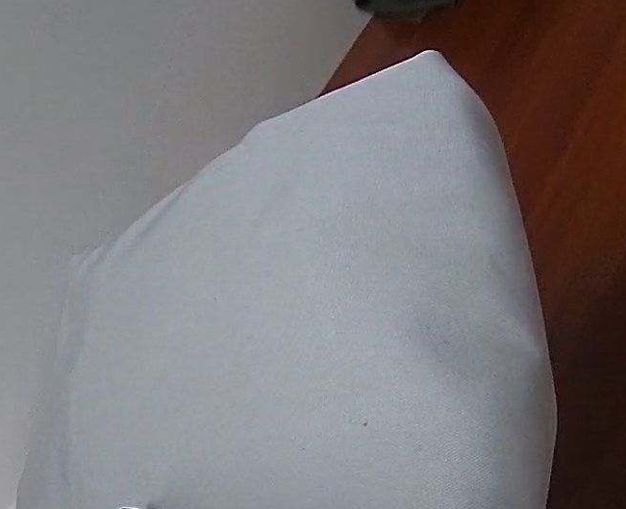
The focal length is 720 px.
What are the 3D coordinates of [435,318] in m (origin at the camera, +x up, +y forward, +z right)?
(-0.011, 0.123, 0.021)

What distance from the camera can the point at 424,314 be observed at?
12.4 centimetres

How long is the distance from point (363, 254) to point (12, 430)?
84.0cm

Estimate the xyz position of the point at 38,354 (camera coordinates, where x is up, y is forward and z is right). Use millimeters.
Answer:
(-118, 850, -345)

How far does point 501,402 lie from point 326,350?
1.30 inches

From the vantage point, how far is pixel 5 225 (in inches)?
32.01

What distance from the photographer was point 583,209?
1.480 ft

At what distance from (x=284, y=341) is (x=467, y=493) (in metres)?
0.046

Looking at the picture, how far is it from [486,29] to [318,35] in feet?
1.088

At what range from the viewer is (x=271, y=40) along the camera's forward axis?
0.938 meters

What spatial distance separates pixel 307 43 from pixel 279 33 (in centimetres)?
4.3

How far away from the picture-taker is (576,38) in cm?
56.1

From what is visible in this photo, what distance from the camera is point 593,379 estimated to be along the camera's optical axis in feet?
1.218

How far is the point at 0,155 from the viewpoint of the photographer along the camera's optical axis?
80.1 centimetres

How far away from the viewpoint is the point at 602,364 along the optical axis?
373mm

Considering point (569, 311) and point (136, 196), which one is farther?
point (136, 196)

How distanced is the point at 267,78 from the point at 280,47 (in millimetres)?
47

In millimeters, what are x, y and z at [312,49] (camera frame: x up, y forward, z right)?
(284, 965, -2)

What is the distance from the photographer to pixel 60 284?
851 mm
